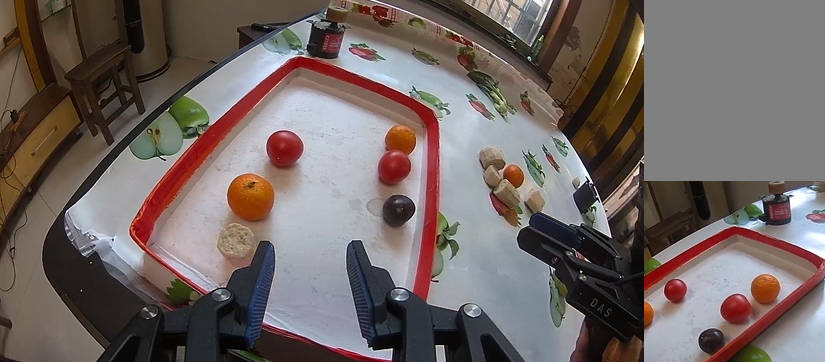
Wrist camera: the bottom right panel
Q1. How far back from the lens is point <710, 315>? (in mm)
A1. 262

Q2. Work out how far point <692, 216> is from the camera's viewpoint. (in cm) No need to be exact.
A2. 163

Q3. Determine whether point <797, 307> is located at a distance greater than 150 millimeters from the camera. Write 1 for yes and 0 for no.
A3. 1

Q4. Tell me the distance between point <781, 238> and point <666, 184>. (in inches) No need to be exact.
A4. 79

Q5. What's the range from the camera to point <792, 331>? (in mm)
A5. 217

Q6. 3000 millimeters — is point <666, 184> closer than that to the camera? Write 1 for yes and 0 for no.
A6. 1

